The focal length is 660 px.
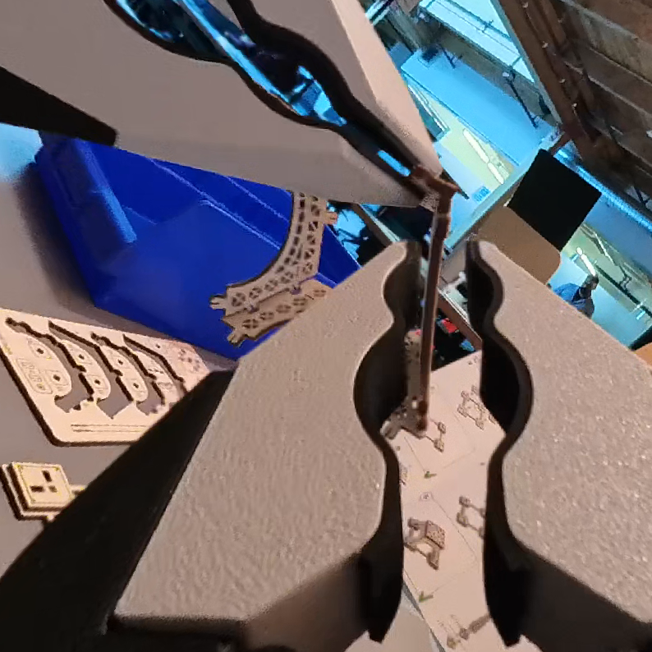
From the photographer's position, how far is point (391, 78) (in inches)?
5.57

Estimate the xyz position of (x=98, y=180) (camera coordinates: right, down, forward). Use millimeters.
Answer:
(-142, -98, 469)

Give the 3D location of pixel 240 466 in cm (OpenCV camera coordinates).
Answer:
(-0.9, 1.7, 8.3)

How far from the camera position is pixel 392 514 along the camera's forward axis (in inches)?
2.91

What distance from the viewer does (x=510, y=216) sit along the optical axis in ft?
7.13

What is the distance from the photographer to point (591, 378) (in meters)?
0.09

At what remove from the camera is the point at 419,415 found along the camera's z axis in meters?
0.18

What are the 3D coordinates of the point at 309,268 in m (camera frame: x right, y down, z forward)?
(-0.002, -0.015, 0.168)

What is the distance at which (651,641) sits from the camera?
0.06 meters

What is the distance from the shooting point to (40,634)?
6.9cm

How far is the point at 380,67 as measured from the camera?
139 millimetres

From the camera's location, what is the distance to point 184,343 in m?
0.50
